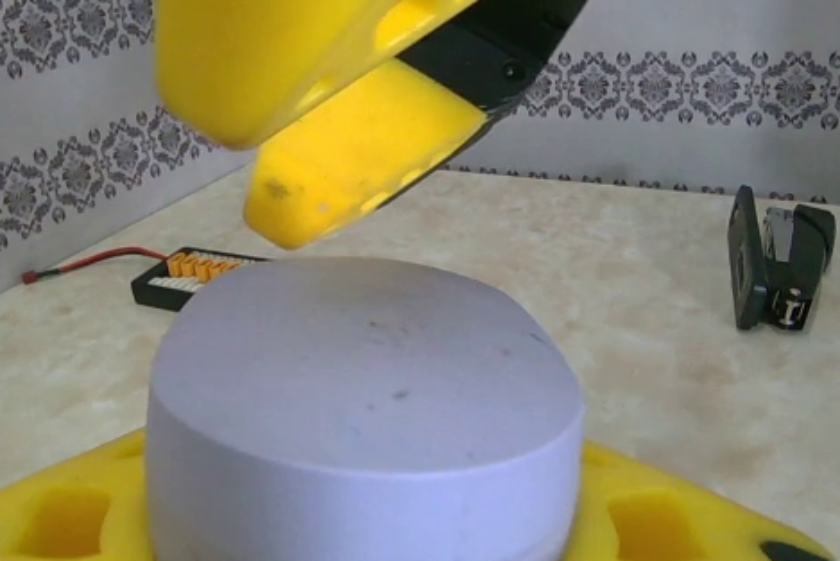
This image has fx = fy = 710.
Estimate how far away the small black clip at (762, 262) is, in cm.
45.8
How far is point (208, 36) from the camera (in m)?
0.08
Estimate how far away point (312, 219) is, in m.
0.17
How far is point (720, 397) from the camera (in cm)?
37.4
